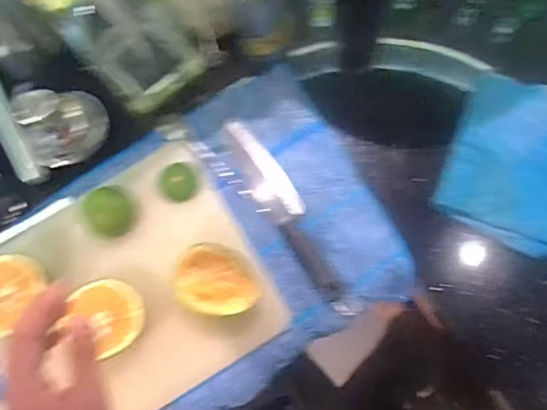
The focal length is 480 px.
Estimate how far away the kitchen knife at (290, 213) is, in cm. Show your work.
Edges: (227, 122), (354, 314)
Real size parallel to the image plane ≈ 26.1 cm
Apparent size = √((354 - 227)² + (314 - 122)²) = 230 px
Depth = focal length × real size / apparent size = 480 × 26.1 / 230 = 54.5 cm
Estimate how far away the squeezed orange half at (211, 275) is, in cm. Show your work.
Edges: (173, 288), (260, 288)
Real size parallel to the image plane ≈ 9.2 cm
Apparent size = 260 - 173 = 87 px
Depth = focal length × real size / apparent size = 480 × 9.2 / 87 = 50.8 cm
